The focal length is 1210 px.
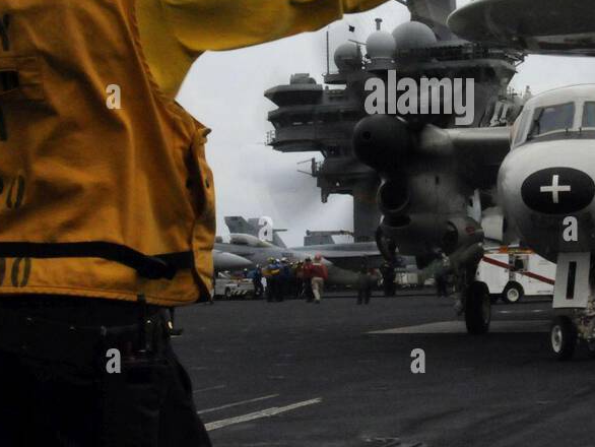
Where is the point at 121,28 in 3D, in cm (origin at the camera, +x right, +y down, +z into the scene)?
(-37, -42, 262)

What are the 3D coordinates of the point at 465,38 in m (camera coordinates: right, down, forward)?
(3.01, -3.33, 21.55)

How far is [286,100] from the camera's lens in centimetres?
7761

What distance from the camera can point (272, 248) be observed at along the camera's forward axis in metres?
72.7

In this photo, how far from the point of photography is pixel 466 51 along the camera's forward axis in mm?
71226

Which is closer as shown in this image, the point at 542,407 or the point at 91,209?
the point at 91,209

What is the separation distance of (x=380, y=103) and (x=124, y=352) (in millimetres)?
17474

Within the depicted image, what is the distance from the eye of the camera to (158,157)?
2.71 metres

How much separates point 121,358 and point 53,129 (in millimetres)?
498

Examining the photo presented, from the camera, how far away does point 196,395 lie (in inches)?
510

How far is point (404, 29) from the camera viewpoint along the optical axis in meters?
67.4

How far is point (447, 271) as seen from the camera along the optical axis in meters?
22.7

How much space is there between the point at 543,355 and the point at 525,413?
6.45 meters

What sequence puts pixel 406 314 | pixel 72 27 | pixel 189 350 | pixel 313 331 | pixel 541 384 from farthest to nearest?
pixel 406 314
pixel 313 331
pixel 189 350
pixel 541 384
pixel 72 27

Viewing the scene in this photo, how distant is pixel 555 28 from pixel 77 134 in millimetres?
20168

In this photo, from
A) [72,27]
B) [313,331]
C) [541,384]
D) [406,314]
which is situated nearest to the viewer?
[72,27]

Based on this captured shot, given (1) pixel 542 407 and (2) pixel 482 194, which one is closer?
(1) pixel 542 407

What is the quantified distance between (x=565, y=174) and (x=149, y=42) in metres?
12.6

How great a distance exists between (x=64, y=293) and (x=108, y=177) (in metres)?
0.26

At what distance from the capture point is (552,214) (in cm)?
1476

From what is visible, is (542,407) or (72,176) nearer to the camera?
(72,176)

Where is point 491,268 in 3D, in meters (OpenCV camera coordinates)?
(6.59, 1.55, 40.98)

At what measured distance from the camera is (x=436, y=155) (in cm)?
2119
